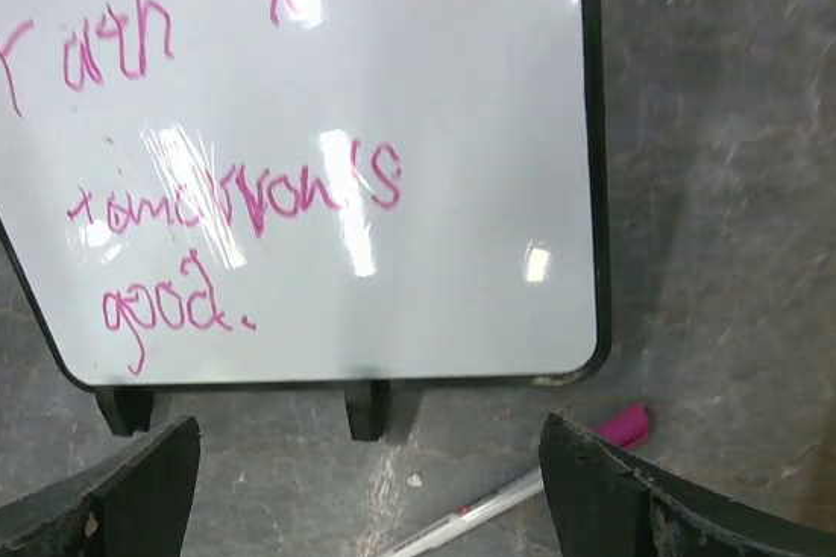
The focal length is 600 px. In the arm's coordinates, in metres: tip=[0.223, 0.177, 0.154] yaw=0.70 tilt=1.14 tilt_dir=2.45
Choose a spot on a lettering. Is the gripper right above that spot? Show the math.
Lettering: at (140, 310)
Going straight down, the gripper lands at: (482, 462)
Error right in the image ≈ -0.161 m
Error up in the image ≈ 0.078 m
Image right, in the arm's axes = (cos(yaw), sin(yaw)) = (cos(0.70), sin(0.70)) = (0.765, 0.644)
Image up, in the arm's axes = (-sin(yaw), cos(yaw)) = (-0.644, 0.765)
Move = error right · image right + error up · image up = -0.161 · (0.765, 0.644) + 0.078 · (-0.644, 0.765) = (-0.173, -0.044) m
Target = tip + move = (0.223, 0.177) + (-0.173, -0.044) = (0.050, 0.133) m
Distance to move = √((-0.173)² + (-0.044)²) = 0.179 m
Lined up (within 0.02 m)? 0.179 ≥ 0.02, so no
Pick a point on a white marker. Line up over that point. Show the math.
White marker: at (496, 503)
Going straight down, the gripper lands at: (482, 462)
Error right in the image ≈ 0.007 m
Error up in the image ≈ -0.019 m
Image right, in the arm's axes = (cos(yaw), sin(yaw)) = (cos(0.70), sin(0.70)) = (0.765, 0.644)
Image up, in the arm's axes = (-sin(yaw), cos(yaw)) = (-0.644, 0.765)
Move = error right · image right + error up · image up = 0.007 · (0.765, 0.644) + (-0.019) · (-0.644, 0.765) = (0.018, -0.010) m
Target = tip + move = (0.223, 0.177) + (0.018, -0.010) = (0.241, 0.167) m
Distance to move = √(0.018² + (-0.010)²) = 0.021 m
Lined up before moving (within 0.02 m)? 0.021 ≥ 0.02, so no
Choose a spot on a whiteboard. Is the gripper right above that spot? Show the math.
Whiteboard: at (240, 188)
Going straight down, the gripper lands at: (482, 462)
Error right in the image ≈ -0.083 m
Error up in the image ≈ 0.116 m
Image right, in the arm's axes = (cos(yaw), sin(yaw)) = (cos(0.70), sin(0.70)) = (0.765, 0.644)
Image up, in the arm's axes = (-sin(yaw), cos(yaw)) = (-0.644, 0.765)
Move = error right · image right + error up · image up = -0.083 · (0.765, 0.644) + 0.116 · (-0.644, 0.765) = (-0.138, 0.035) m
Target = tip + move = (0.223, 0.177) + (-0.138, 0.035) = (0.085, 0.212) m
Distance to move = √((-0.138)² + 0.035²) = 0.142 m
Lined up (within 0.02 m)? 0.142 ≥ 0.02, so no
